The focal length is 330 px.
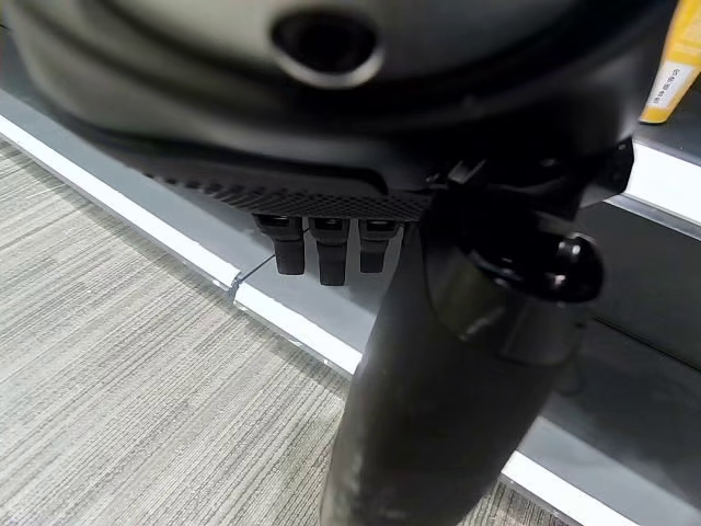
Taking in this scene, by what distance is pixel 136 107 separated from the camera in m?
0.053

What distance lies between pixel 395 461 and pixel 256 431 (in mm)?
558

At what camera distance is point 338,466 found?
0.117 m

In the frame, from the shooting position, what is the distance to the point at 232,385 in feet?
2.026

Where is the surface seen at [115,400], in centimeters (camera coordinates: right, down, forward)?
(-44.0, 22.1, 58.8)

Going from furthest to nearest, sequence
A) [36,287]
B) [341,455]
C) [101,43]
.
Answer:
1. [36,287]
2. [341,455]
3. [101,43]

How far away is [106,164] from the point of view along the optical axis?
2.505 ft

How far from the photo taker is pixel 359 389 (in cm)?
10.5

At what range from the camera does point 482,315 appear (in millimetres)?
71

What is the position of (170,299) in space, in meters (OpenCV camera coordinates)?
(-0.420, 0.053, 0.718)

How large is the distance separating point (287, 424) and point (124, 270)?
520mm

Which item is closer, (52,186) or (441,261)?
(441,261)

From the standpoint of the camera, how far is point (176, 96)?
0.171ft

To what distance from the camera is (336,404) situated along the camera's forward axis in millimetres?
608

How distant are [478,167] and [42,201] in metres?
1.193

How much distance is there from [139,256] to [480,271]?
2.956 feet

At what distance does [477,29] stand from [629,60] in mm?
25

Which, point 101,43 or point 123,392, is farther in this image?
point 123,392

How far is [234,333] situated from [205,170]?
674 millimetres

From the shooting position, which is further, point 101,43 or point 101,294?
point 101,294

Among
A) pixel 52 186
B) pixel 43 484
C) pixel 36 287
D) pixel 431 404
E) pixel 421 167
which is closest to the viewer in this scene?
pixel 421 167

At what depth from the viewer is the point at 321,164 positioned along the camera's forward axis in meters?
0.065

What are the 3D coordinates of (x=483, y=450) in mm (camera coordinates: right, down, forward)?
(31, 46, 88)
